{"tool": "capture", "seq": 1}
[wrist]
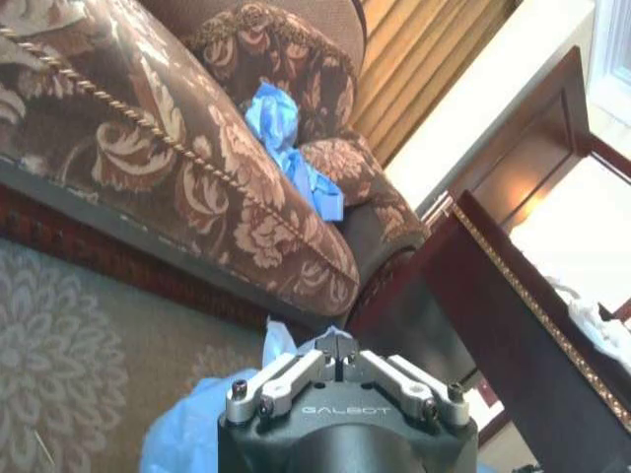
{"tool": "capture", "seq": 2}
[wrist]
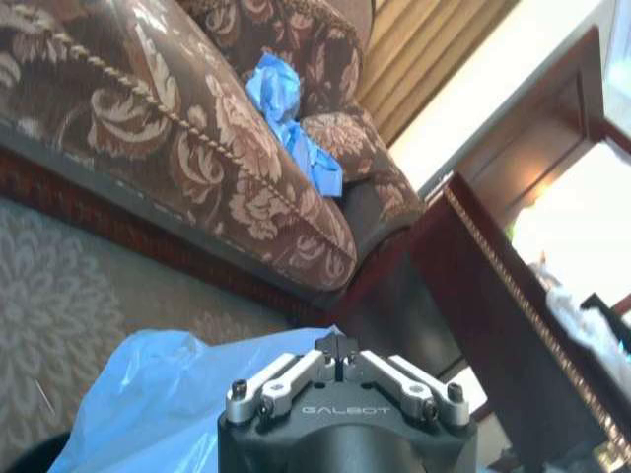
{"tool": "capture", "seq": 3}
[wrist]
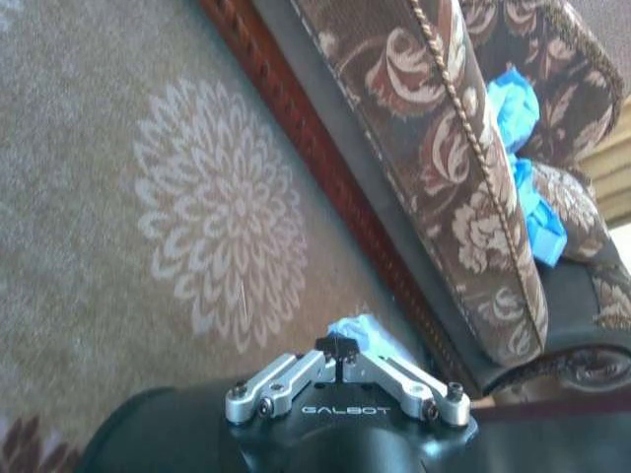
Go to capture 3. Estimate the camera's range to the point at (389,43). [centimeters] approximately 53.7 cm
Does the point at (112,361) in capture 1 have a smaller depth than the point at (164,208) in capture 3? nope
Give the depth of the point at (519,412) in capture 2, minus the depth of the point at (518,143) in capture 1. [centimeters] -184.4 cm
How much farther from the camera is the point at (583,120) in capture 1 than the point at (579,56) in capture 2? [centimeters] 39.5 cm
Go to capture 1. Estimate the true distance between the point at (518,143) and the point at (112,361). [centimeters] approximately 266.1 cm
